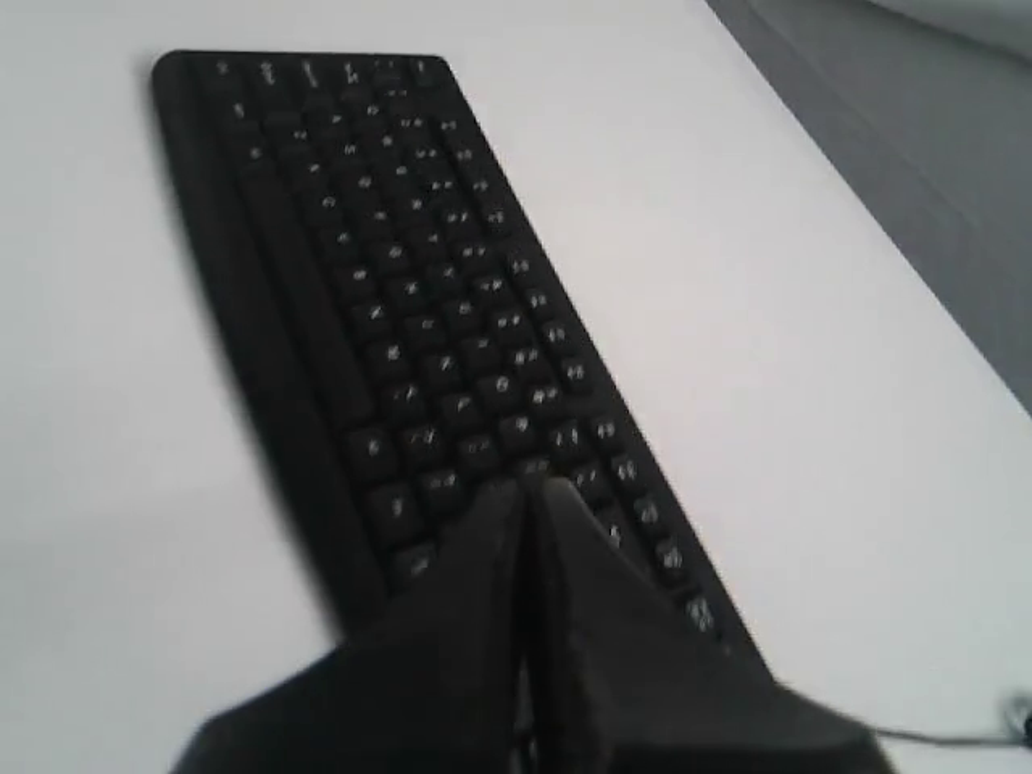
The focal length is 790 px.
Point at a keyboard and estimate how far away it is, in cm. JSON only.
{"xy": [416, 363], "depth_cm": 30.5}
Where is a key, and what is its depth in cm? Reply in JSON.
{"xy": [392, 515], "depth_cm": 27.0}
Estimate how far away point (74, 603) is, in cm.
23.7
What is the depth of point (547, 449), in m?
0.307
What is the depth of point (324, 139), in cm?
34.6
